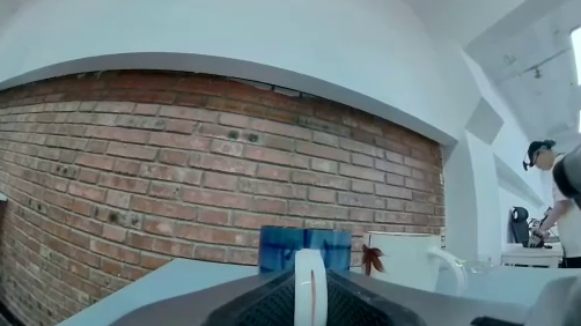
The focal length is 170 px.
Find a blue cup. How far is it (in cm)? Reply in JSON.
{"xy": [280, 243], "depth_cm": 11.9}
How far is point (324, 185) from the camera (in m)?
0.645
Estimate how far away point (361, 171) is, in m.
0.705
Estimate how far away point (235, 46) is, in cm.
49.1
